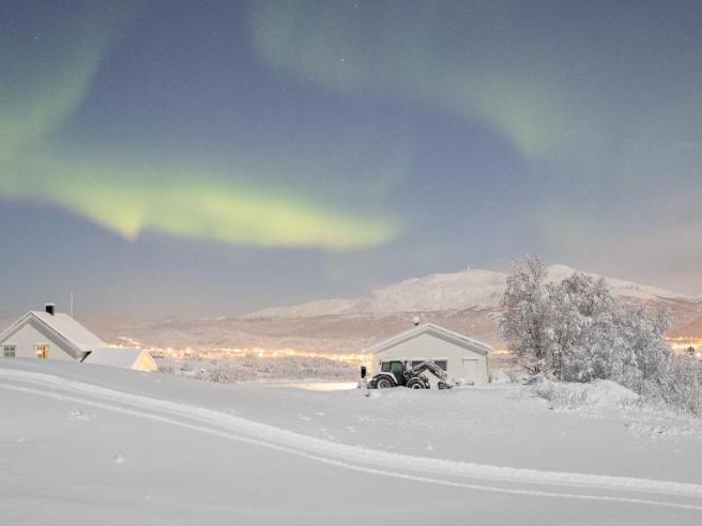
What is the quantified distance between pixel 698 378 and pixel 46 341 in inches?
1475

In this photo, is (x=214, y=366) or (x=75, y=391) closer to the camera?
(x=75, y=391)

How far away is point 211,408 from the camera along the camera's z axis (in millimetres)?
21721

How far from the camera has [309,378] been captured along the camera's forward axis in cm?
6140

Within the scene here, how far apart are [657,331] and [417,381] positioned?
13.2m

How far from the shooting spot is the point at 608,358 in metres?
35.8

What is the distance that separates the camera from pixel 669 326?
41.2 meters

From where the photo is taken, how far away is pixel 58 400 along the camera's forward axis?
19772 mm

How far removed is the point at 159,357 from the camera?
78982 mm

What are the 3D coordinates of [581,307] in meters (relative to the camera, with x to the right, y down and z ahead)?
(13.15, 2.51, 44.05)

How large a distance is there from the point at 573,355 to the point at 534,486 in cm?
2258

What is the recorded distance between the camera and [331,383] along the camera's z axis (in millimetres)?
54039

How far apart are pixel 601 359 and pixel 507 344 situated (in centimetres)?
1169

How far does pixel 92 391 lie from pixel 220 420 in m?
3.99

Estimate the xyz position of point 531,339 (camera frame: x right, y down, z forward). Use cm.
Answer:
(1065, 448, 4578)

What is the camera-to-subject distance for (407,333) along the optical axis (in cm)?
4914

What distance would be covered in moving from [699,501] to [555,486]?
268cm

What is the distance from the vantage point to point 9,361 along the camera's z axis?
24859 millimetres

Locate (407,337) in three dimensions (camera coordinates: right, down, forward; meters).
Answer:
(3.59, 4.64, 49.27)
